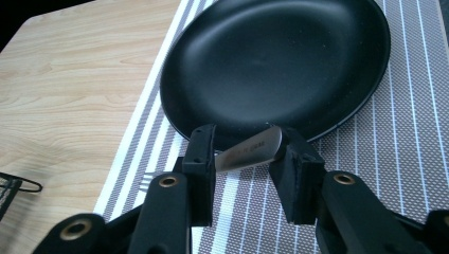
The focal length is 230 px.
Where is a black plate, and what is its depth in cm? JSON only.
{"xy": [277, 61], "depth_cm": 22.6}
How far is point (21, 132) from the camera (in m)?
0.351
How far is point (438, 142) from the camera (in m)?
0.157
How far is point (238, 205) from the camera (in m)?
0.186
